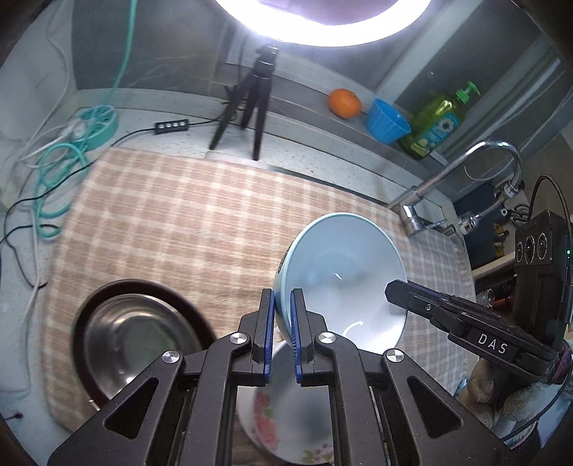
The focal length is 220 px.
The range offset of the point at [371, 118] beyond the point at [396, 389] is 37.2 centimeters.
Measured in 3D, the distance from the point at [396, 389] to the point at [371, 118] is 51.8 centimeters.
The camera is separated from the point at [469, 205] by 55.6 centimeters.
From where the picture was taken, the point at [404, 200] is about 40.4 centimeters away.
Of the point at [294, 318] and the point at [356, 159], the one in front from the camera's view is the point at [294, 318].
The camera is separated from the point at [400, 233] by 41.6 centimeters.
A straight line from the point at [400, 233] to the point at [469, 205] would be 43.9 centimeters long.
